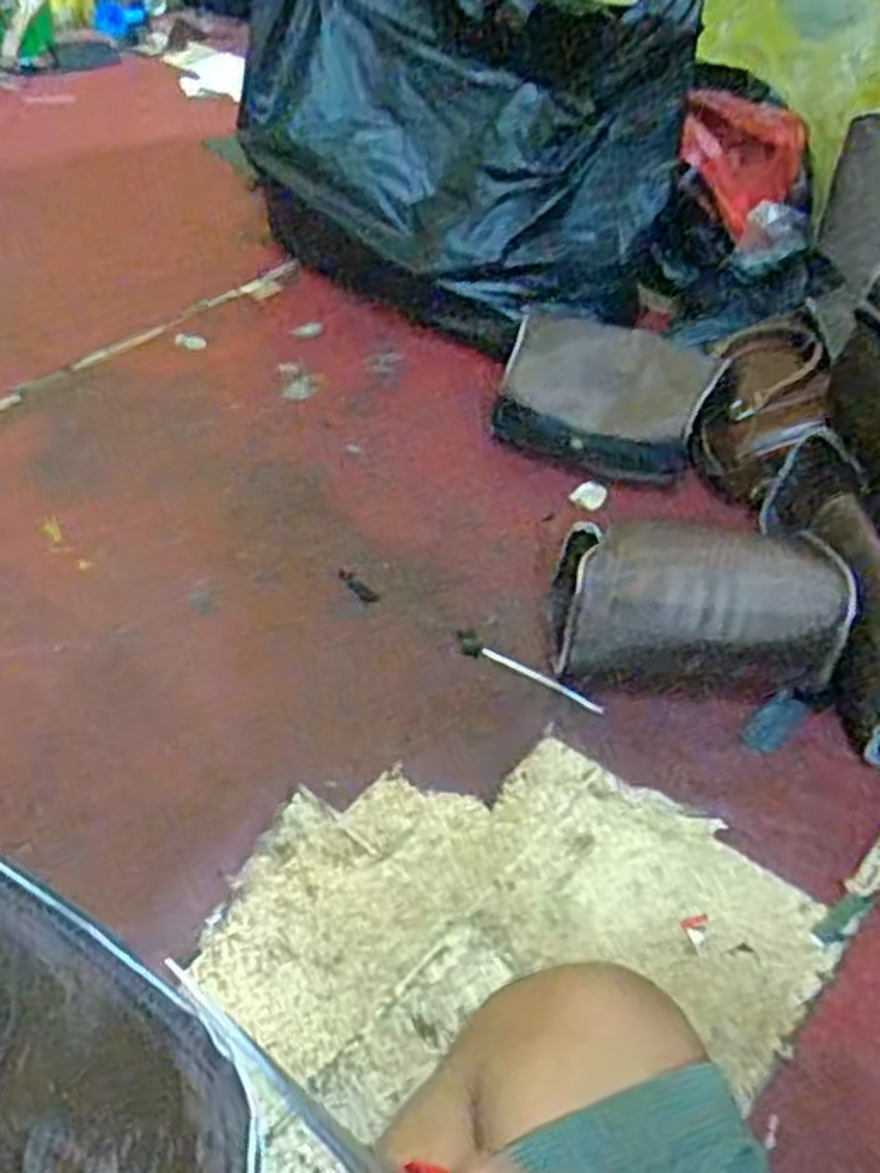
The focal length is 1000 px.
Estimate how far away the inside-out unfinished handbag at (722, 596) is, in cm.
87.1
